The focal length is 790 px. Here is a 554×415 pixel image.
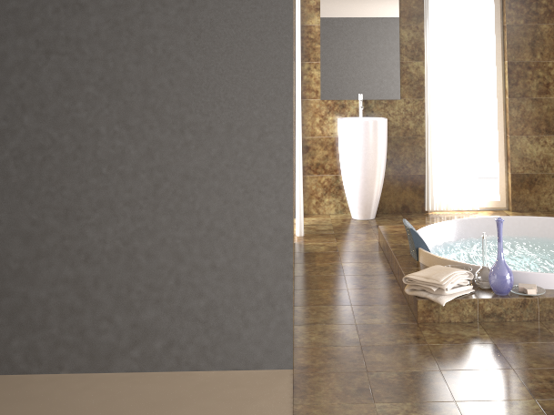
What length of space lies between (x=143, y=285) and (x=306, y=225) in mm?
3423

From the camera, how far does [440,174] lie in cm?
764

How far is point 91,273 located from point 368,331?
58.2 inches

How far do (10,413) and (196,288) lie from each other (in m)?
0.88

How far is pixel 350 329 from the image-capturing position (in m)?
4.48

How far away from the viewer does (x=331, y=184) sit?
25.2ft

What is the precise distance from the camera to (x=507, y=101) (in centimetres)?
756

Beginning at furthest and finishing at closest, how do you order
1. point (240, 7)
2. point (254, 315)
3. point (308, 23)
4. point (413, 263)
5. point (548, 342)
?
1. point (308, 23)
2. point (413, 263)
3. point (548, 342)
4. point (254, 315)
5. point (240, 7)

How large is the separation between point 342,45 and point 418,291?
11.4 ft

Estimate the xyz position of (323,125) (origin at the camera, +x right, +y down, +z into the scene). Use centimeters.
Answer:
(44, -76, 759)

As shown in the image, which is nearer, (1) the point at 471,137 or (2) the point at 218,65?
(2) the point at 218,65

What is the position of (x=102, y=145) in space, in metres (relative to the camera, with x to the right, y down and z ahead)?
(-0.82, -0.29, 3.82)

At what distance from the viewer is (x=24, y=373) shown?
400 centimetres

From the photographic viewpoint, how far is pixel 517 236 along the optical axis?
246 inches

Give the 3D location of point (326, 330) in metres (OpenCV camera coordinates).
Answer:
(0.26, 0.62, 4.48)

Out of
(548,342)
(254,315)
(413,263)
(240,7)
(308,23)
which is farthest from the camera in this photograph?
(308,23)

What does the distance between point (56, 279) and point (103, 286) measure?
0.21m

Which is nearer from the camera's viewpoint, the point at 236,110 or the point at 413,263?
the point at 236,110

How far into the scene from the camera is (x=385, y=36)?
292 inches

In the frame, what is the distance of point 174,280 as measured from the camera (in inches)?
154

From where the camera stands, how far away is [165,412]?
11.7 ft

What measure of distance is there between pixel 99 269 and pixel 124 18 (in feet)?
3.81

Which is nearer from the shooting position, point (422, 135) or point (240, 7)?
point (240, 7)
